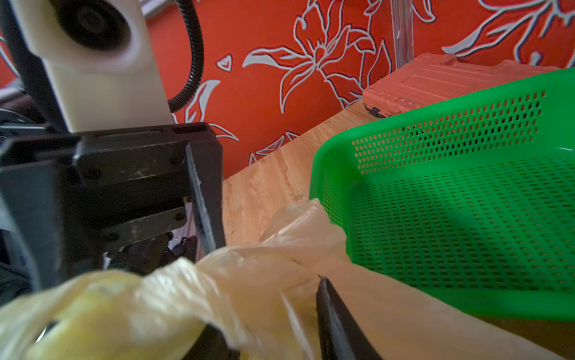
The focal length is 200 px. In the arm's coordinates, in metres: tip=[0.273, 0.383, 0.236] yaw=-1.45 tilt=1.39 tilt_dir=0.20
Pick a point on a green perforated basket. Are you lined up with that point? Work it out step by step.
Green perforated basket: pixel (444, 185)
Spot straight below the gripper: below the image
Offset right in the image ≈ 0.193 m
Offset up in the image ≈ 0.201 m
Image right, in the arm's axes = (cos(yaw), sin(yaw)) = (cos(-1.45), sin(-1.45)) = (0.121, -0.993)
Image up, in the arm's axes = (-sin(yaw), cos(yaw)) = (0.993, 0.121)
Move = offset right × image right + offset up × image up = 0.193 × (0.121, -0.993) + 0.201 × (0.993, 0.121) = (0.223, -0.167) m
Goal = tip + move = (0.273, 0.383) + (0.223, -0.167) = (0.496, 0.216) m
Length of the move = √(0.223² + (-0.167)²) = 0.279 m
Lined up (within 0.02 m)? 0.279 ≥ 0.02, so no
